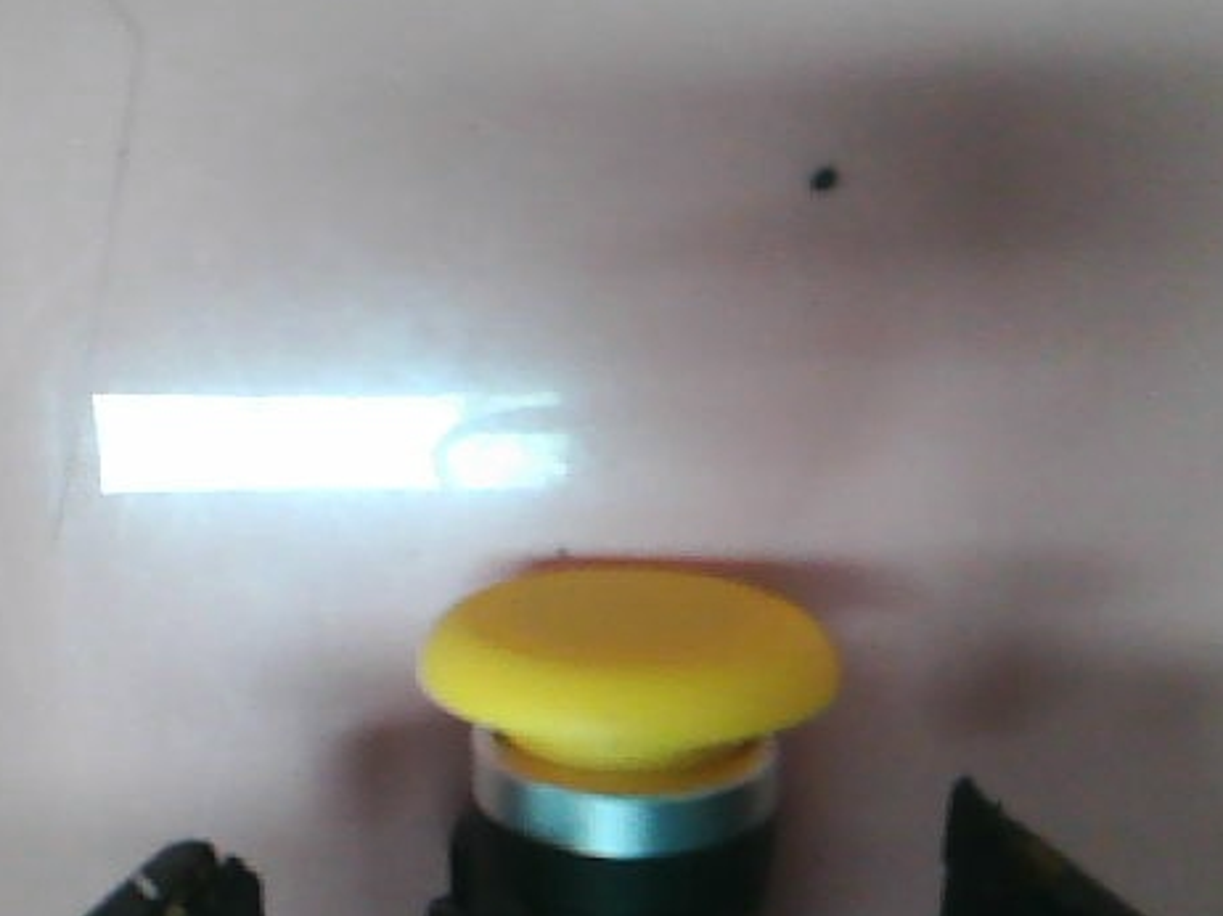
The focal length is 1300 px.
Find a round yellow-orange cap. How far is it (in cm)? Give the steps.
Pixel: (607, 668)
Endpoints: (422, 669), (837, 669)
Apparent size = 837 - 422 = 415 px
True size ≈ 3.8 cm
Distance from the camera = focal length · true size / apparent size = 1300 · 3.8 / 415 = 11.9 cm
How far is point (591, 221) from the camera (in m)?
0.134
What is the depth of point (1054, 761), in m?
0.142
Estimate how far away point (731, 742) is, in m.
0.115
